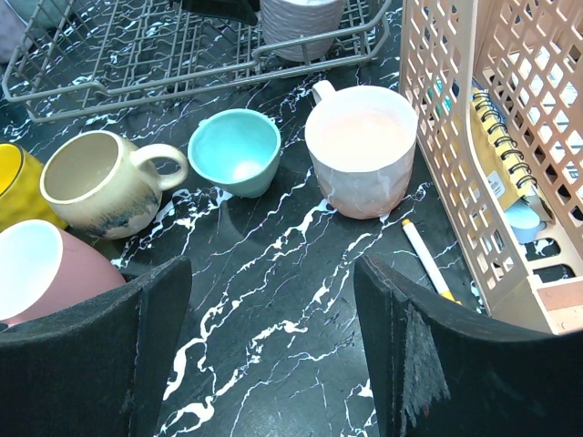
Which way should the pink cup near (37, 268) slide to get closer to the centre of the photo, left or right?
right
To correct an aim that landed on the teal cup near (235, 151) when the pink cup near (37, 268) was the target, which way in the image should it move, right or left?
left
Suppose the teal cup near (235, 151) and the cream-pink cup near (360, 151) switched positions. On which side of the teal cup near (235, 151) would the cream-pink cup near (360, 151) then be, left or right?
left
